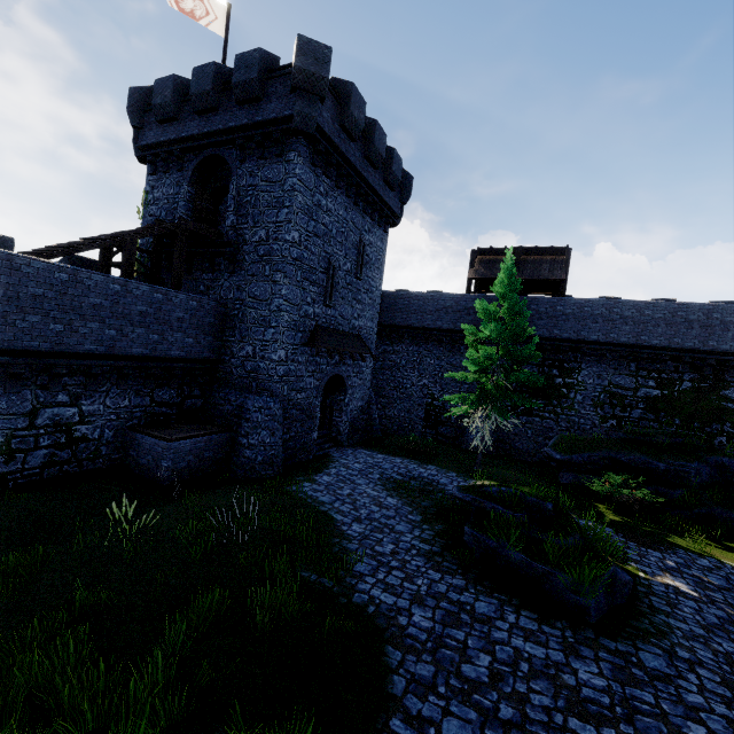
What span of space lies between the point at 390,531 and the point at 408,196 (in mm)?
20230

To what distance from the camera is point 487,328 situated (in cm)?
1672

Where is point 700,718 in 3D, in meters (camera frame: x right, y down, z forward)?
(4.73, 4.99, 5.21)

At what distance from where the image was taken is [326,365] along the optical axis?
1869cm

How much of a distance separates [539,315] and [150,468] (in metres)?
22.4

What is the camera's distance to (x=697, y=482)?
1600cm

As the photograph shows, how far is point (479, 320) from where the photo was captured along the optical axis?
24.9 metres

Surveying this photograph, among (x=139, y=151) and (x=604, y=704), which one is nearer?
(x=604, y=704)

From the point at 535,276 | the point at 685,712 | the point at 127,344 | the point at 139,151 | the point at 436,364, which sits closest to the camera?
the point at 685,712

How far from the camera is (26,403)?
10766 mm

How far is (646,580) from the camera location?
959cm

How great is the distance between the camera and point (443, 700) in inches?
214

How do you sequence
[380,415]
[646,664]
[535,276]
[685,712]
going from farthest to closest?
1. [380,415]
2. [535,276]
3. [646,664]
4. [685,712]

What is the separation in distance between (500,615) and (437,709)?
8.48 ft

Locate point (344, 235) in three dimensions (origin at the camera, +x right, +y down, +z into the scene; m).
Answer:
(-1.14, -6.70, 18.73)

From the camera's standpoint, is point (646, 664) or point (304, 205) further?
point (304, 205)

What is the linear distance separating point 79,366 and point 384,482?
38.5 feet

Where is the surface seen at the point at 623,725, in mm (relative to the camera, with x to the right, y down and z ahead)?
(3528, 4932, 5051)

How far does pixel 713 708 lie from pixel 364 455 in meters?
14.6

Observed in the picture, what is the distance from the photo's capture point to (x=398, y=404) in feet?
91.1

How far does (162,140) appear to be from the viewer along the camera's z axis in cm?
1766

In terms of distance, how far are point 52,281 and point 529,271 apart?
80.2ft
